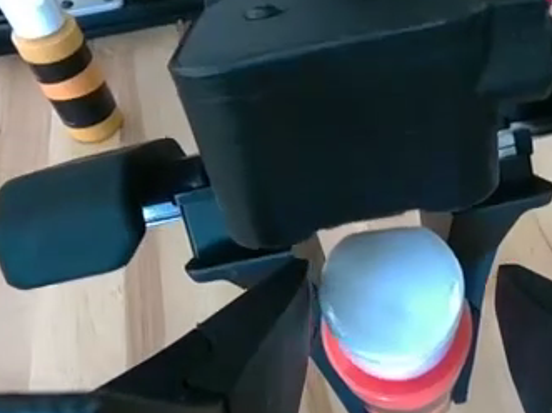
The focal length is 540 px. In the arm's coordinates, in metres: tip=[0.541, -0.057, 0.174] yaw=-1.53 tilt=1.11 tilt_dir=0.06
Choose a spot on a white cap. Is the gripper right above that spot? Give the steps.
White cap: pixel (391, 287)
Spot straight below the gripper: (406, 283)
Offset right in the image ≈ -0.004 m
Offset up in the image ≈ -0.007 m
Image right, in the arm's axes = (cos(yaw), sin(yaw)) = (cos(-1.53), sin(-1.53)) = (0.041, -0.999)
Image up, in the arm's axes = (-sin(yaw), cos(yaw)) = (0.999, 0.041)
Move = offset right × image right + offset up × image up = -0.004 × (0.041, -0.999) + (-0.007) × (0.999, 0.041) = (-0.007, 0.004) m
Goal = tip + move = (0.541, -0.057) + (-0.007, 0.004) = (0.534, -0.053) m
Length of the move = √((-0.007)² + 0.004²) = 0.008 m
Lined up (within 0.02 m)? 0.008 < 0.02, so yes
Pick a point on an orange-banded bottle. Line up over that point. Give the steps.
Orange-banded bottle: pixel (45, 32)
Spot straight below the gripper: (406, 283)
Offset right in the image ≈ -0.176 m
Offset up in the image ≈ 0.191 m
Image right, in the arm's axes = (cos(yaw), sin(yaw)) = (cos(-1.53), sin(-1.53)) = (0.041, -0.999)
Image up, in the arm's axes = (-sin(yaw), cos(yaw)) = (0.999, 0.041)
Move = offset right × image right + offset up × image up = -0.176 × (0.041, -0.999) + 0.191 × (0.999, 0.041) = (0.184, 0.184) m
Goal = tip + move = (0.541, -0.057) + (0.184, 0.184) = (0.725, 0.127) m
Length of the move = √(0.184² + 0.184²) = 0.260 m
Lined up before the move (within 0.02 m)? 0.260 ≥ 0.02, so no
